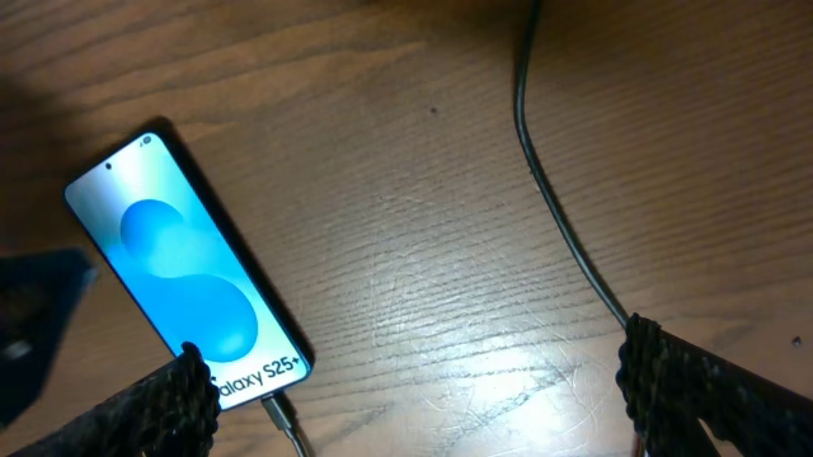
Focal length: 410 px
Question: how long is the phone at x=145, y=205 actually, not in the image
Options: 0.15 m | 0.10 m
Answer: 0.15 m

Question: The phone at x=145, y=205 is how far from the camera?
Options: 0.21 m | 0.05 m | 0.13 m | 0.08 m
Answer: 0.21 m

